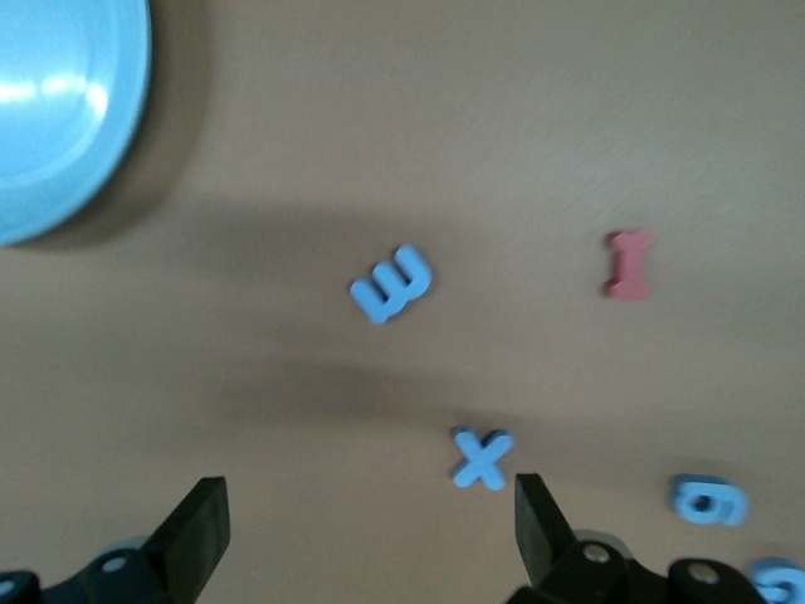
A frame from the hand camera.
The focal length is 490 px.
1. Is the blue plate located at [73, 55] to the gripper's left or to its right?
Left.
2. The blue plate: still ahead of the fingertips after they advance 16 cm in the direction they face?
No.
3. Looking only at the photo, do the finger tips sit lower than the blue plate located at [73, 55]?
Yes.
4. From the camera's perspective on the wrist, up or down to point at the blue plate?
Up.
